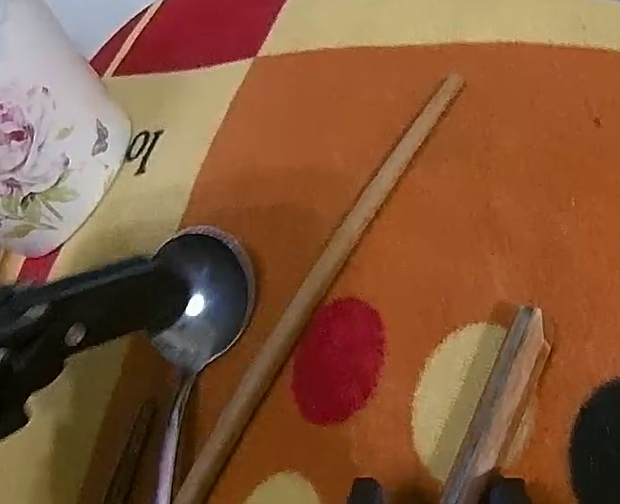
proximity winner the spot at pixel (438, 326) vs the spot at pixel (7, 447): The spot at pixel (438, 326)
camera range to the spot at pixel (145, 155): 10.3 inches
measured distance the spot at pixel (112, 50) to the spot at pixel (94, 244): 6.9 inches
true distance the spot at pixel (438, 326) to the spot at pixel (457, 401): 0.8 inches
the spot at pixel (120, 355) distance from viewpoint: 8.0 inches
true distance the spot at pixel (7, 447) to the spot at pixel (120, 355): 3.1 inches
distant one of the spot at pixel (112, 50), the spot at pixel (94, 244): The spot at pixel (112, 50)
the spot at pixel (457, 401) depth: 5.2 inches
